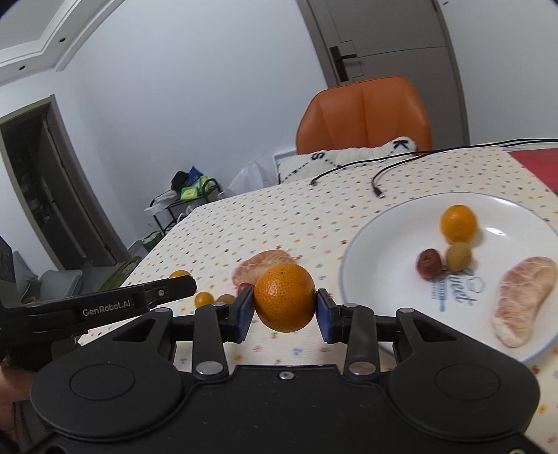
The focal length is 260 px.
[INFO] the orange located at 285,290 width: 3.0 centimeters
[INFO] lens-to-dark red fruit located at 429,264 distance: 19.8 centimeters
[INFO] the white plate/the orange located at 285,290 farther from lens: the white plate
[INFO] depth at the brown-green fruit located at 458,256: 18.8 centimeters
